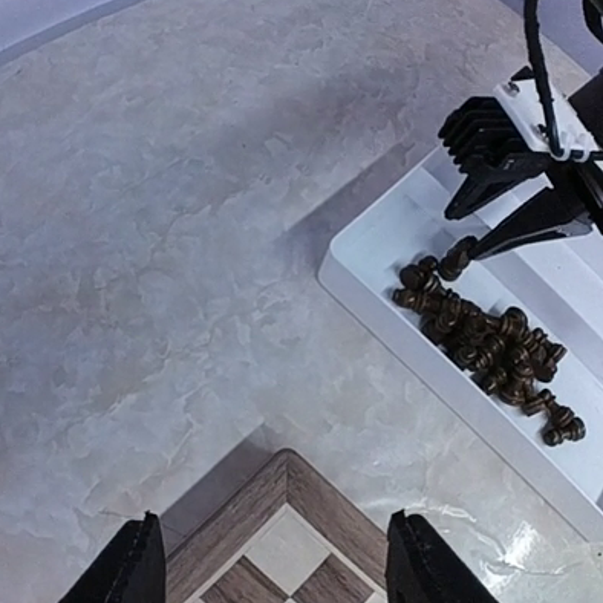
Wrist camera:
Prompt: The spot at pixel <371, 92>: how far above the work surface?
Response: Relative to the work surface, the height of the spot at pixel <371, 92> is 0.0 inches.

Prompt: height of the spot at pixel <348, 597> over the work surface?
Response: Relative to the work surface, the height of the spot at pixel <348, 597> is 1.0 inches.

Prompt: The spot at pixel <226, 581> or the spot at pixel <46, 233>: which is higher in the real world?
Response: Of the spot at pixel <226, 581> and the spot at pixel <46, 233>, the spot at pixel <226, 581> is higher.

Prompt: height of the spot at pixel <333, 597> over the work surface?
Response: Measured up from the work surface, the spot at pixel <333, 597> is at 1.0 inches.

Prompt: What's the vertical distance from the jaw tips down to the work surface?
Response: The fingertips are 7.2 inches off the work surface.

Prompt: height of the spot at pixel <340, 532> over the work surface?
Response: The spot at pixel <340, 532> is 1.0 inches above the work surface.

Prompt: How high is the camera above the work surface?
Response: The camera is 11.4 inches above the work surface.

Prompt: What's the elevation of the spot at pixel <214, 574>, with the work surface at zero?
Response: Measured up from the work surface, the spot at pixel <214, 574> is at 1.0 inches.

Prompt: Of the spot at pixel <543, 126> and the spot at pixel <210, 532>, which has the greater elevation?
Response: Of the spot at pixel <543, 126> and the spot at pixel <210, 532>, the spot at pixel <543, 126> is higher.

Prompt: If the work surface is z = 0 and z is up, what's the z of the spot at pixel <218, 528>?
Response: Relative to the work surface, the height of the spot at pixel <218, 528> is 1.0 inches.

